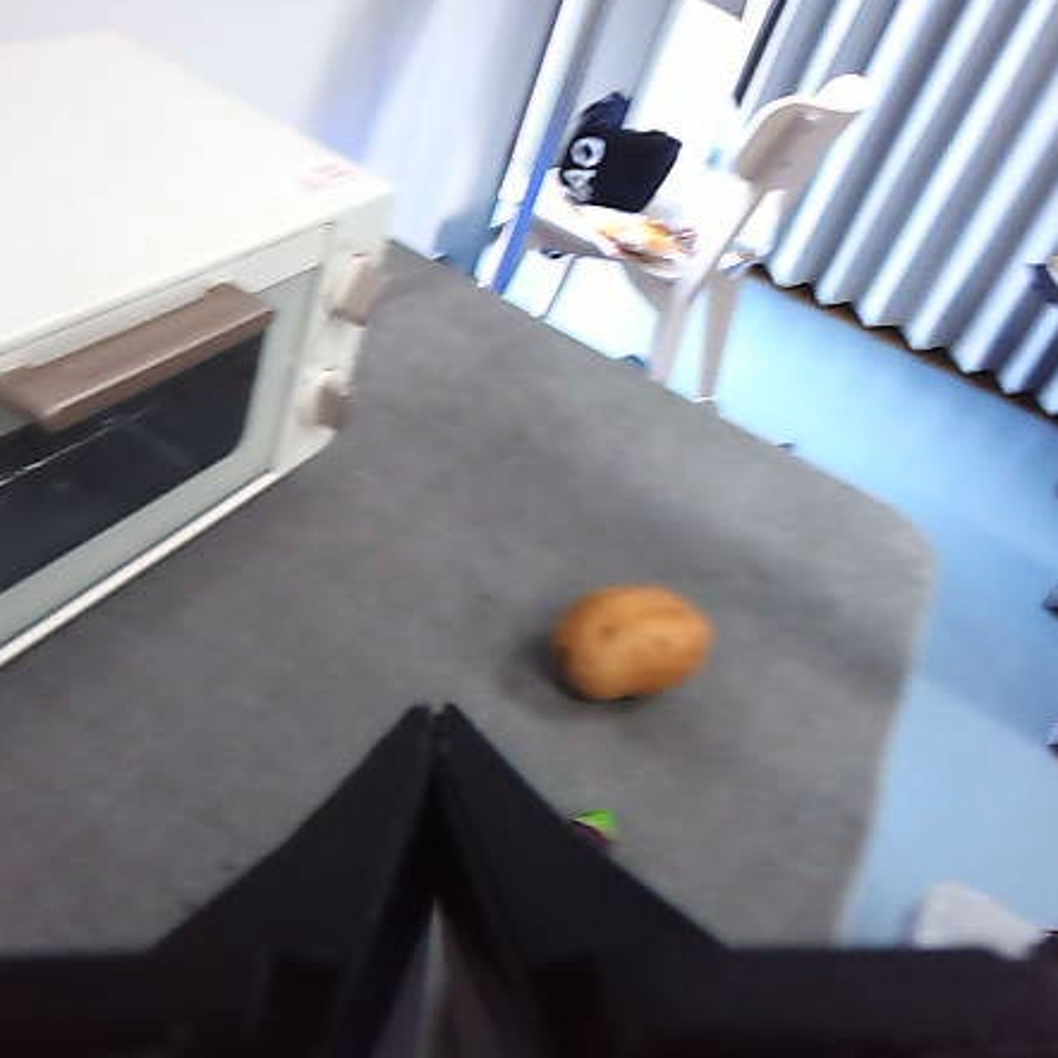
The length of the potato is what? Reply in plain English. 3.8 inches.
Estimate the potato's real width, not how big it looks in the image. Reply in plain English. The potato: about 2.3 inches.
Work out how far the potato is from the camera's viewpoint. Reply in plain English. Maybe 23.3 inches.
